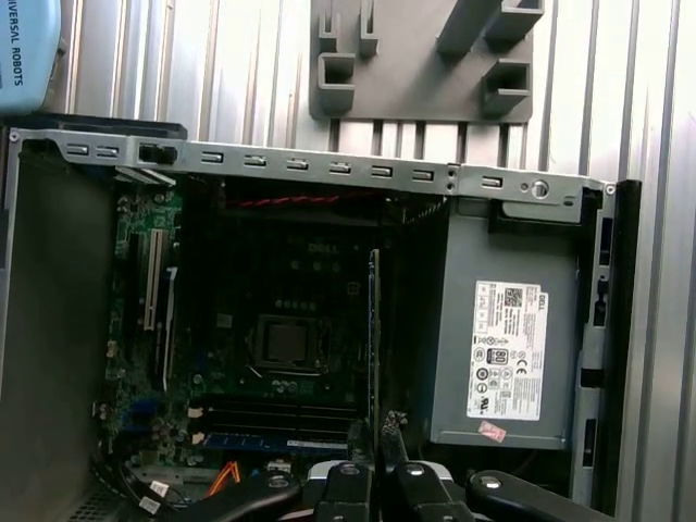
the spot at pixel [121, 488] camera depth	0.318 metres
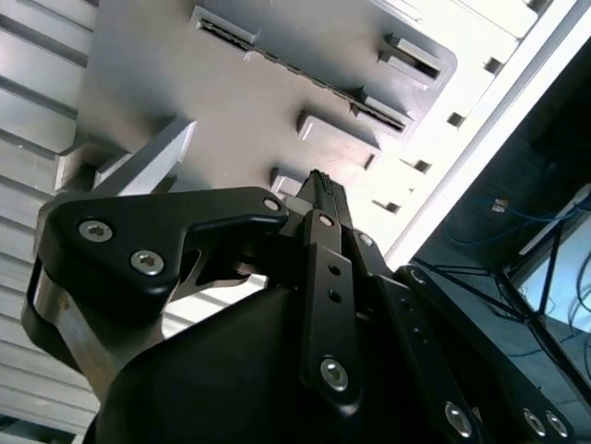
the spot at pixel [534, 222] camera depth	1.228 metres
